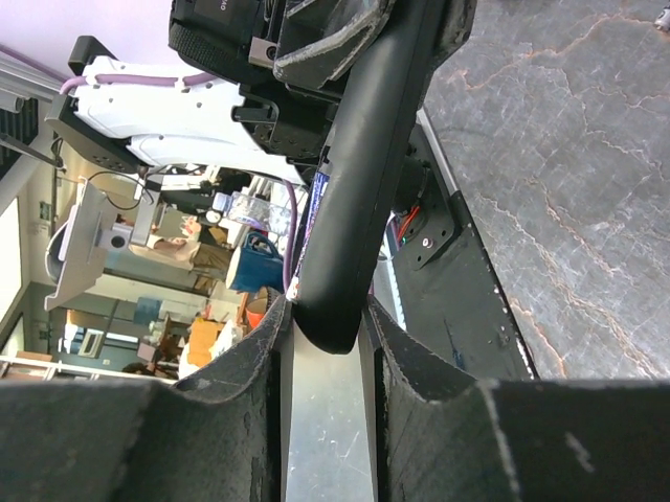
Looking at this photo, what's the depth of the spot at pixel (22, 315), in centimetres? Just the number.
401.1
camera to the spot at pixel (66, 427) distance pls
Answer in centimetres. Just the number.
3.1
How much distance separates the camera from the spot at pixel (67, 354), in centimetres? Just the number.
400.5
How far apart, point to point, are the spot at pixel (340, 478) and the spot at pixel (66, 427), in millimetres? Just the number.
486
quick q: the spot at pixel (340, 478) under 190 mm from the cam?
no
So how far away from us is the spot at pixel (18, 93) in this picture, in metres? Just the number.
0.648
